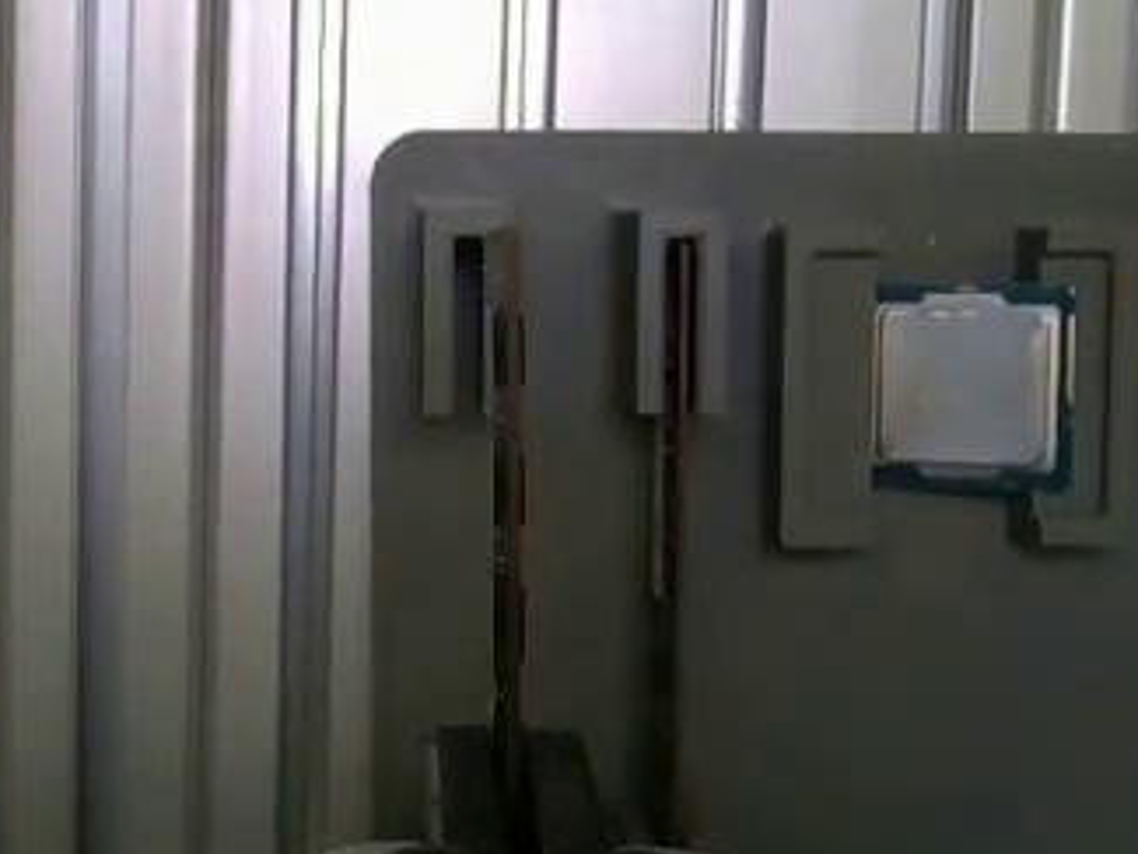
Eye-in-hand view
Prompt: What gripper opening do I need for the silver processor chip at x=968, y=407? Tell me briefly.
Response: That'd be about 1.3 inches.

